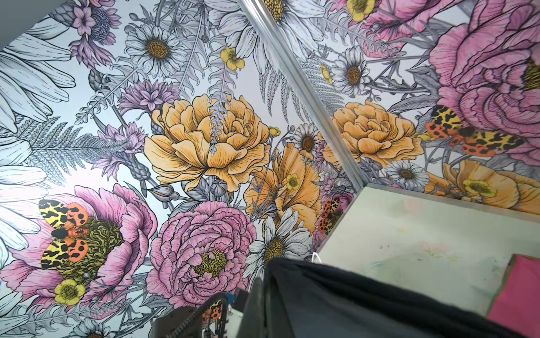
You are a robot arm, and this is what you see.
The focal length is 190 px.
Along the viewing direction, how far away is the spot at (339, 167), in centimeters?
75.9
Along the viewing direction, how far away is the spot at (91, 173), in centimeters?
44.2
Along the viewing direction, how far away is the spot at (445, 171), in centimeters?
50.9
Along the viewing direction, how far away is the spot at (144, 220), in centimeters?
50.0
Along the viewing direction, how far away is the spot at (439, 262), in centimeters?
46.9
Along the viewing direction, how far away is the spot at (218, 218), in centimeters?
58.0
